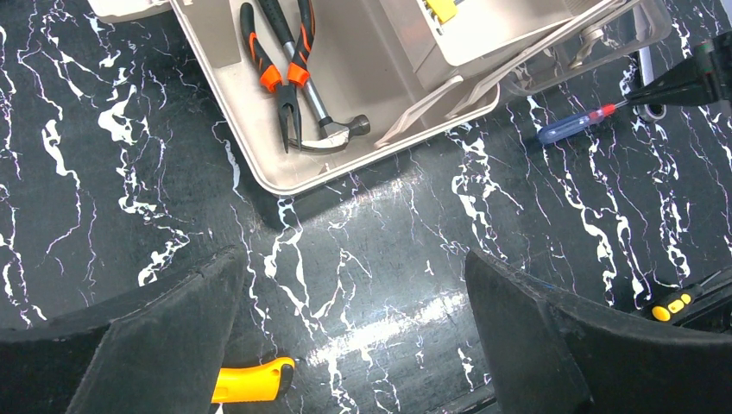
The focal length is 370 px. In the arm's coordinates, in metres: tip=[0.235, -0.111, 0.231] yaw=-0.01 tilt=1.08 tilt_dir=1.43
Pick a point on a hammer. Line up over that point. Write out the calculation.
Hammer: pixel (337, 133)
Spot straight below the gripper: (301, 269)
Offset right in the image ≈ 0.028 m
Offset up in the image ≈ 0.132 m
Image right, in the arm's axes = (cos(yaw), sin(yaw)) = (cos(-0.01), sin(-0.01)) = (1.000, -0.010)
Image up, in the arm's axes = (-sin(yaw), cos(yaw)) = (0.010, 1.000)
Move = offset right · image right + offset up · image up = 0.028 · (1.000, -0.010) + 0.132 · (0.010, 1.000) = (0.029, 0.132) m
New position = tip + move = (0.235, -0.111) + (0.029, 0.132) = (0.264, 0.021) m
Length of the move = √(0.029² + 0.132²) = 0.135 m
Lined up before the move (within 0.02 m)? 0.135 ≥ 0.02, so no
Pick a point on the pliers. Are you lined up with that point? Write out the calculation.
Pliers: pixel (298, 75)
Spot straight below the gripper: (301, 269)
Offset right in the image ≈ -0.013 m
Offset up in the image ≈ 0.179 m
Image right, in the arm's axes = (cos(yaw), sin(yaw)) = (cos(-0.01), sin(-0.01)) = (1.000, -0.010)
Image up, in the arm's axes = (-sin(yaw), cos(yaw)) = (0.010, 1.000)
Move = offset right · image right + offset up · image up = -0.013 · (1.000, -0.010) + 0.179 · (0.010, 1.000) = (-0.011, 0.179) m
New position = tip + move = (0.235, -0.111) + (-0.011, 0.179) = (0.224, 0.068) m
Length of the move = √((-0.011)² + 0.179²) = 0.179 m
Lined up (within 0.02 m)? 0.179 ≥ 0.02, so no
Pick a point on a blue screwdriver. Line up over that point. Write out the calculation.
Blue screwdriver: pixel (568, 127)
Spot straight below the gripper: (301, 269)
Offset right in the image ≈ 0.295 m
Offset up in the image ≈ 0.164 m
Image right, in the arm's axes = (cos(yaw), sin(yaw)) = (cos(-0.01), sin(-0.01)) = (1.000, -0.010)
Image up, in the arm's axes = (-sin(yaw), cos(yaw)) = (0.010, 1.000)
Move = offset right · image right + offset up · image up = 0.295 · (1.000, -0.010) + 0.164 · (0.010, 1.000) = (0.297, 0.161) m
New position = tip + move = (0.235, -0.111) + (0.297, 0.161) = (0.532, 0.050) m
Length of the move = √(0.297² + 0.161²) = 0.338 m
Lined up before the move (within 0.02 m)? 0.338 ≥ 0.02, so no
